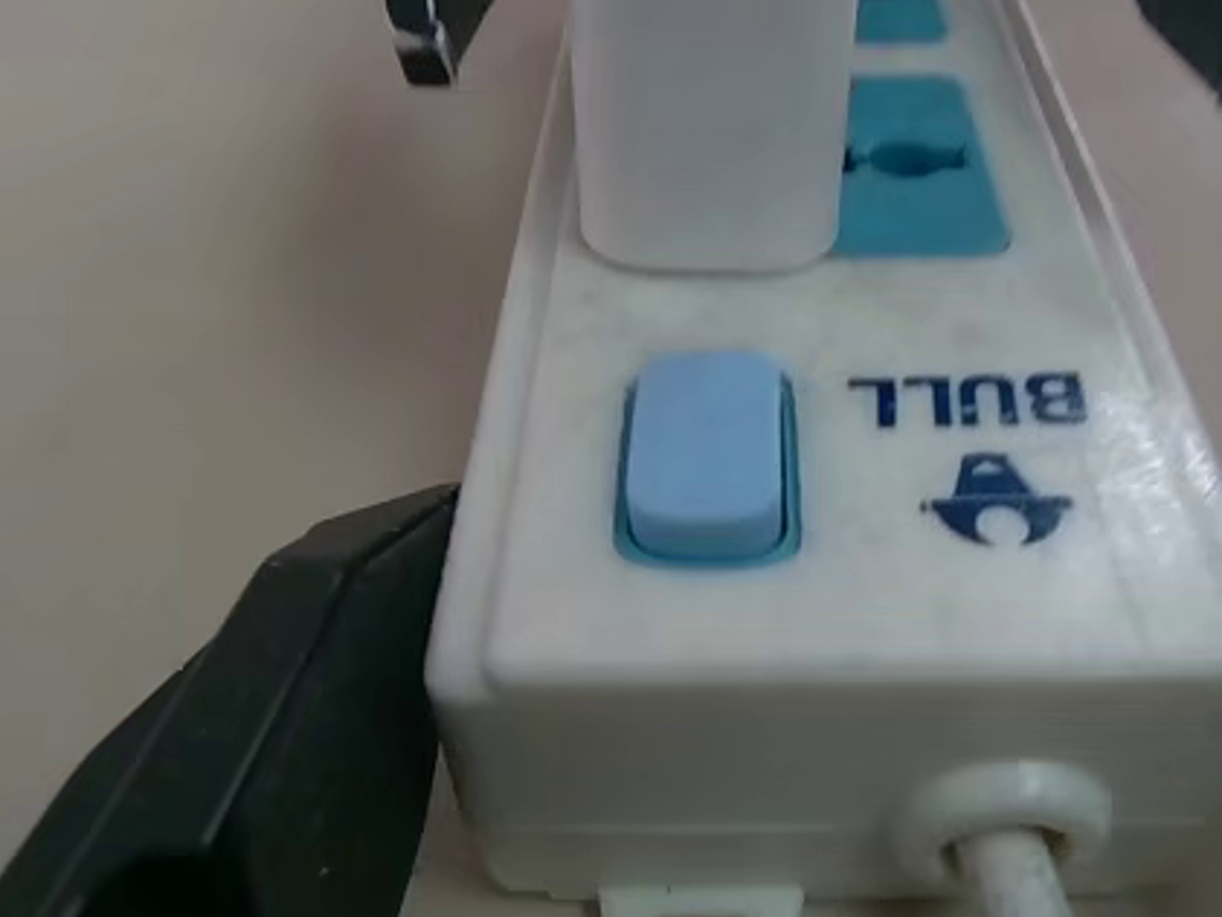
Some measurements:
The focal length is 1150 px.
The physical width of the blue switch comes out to 1.3 centimeters.
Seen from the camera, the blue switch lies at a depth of 8.5 centimeters.
